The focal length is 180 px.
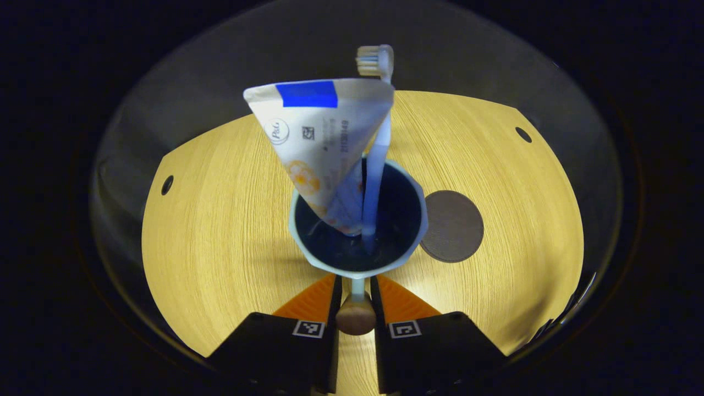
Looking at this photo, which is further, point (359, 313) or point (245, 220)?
point (245, 220)

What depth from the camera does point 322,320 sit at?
0.08 metres

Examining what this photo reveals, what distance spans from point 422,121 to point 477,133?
13.0cm

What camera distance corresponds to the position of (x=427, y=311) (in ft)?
0.26

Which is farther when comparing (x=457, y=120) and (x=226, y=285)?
(x=457, y=120)

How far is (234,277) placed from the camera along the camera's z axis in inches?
7.99

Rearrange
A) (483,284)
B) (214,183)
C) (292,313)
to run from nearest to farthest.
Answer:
(292,313), (483,284), (214,183)

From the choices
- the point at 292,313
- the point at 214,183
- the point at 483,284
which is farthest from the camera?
the point at 214,183

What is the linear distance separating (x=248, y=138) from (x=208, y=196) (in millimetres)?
156

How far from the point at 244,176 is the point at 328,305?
0.28 m

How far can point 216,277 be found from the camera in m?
0.20

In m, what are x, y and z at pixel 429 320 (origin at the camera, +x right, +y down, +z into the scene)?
(0.042, 0.072, 0.067)

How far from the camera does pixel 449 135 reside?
27.2cm

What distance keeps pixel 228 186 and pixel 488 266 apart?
45.6 cm

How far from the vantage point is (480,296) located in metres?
0.17

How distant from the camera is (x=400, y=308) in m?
0.09

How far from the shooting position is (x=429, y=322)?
0.07 m

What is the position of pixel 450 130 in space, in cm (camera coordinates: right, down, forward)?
(19.2, -16.0, 27.6)

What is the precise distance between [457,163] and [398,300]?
261 millimetres

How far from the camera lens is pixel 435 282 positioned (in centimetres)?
18.7

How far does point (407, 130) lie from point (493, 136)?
0.22 metres

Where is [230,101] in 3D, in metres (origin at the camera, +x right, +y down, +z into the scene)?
(-0.231, -0.218, 0.220)

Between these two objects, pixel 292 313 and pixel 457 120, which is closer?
pixel 292 313
